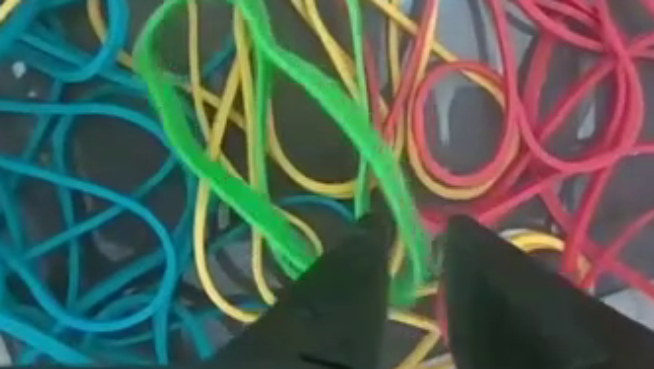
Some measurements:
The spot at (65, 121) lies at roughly 14.1 cm from the camera.
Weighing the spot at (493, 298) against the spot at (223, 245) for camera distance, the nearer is the spot at (493, 298).
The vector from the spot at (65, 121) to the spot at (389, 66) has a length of 7.2 cm.
